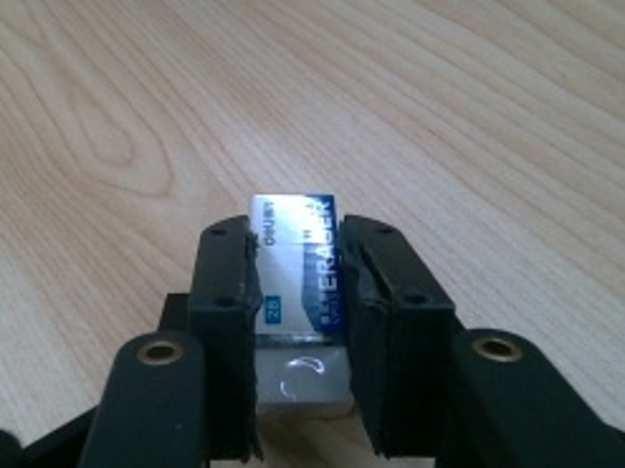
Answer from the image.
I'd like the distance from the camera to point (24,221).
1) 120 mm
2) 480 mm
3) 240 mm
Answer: 1
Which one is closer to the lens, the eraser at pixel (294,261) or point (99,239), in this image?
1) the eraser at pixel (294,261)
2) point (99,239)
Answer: 1
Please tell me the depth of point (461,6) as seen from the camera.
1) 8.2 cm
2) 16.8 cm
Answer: 2
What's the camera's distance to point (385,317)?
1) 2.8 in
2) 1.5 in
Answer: 1
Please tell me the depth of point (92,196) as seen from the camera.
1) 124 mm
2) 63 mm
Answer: 1
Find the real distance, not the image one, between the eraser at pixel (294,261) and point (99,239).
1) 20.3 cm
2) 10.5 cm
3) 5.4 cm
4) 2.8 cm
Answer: 3
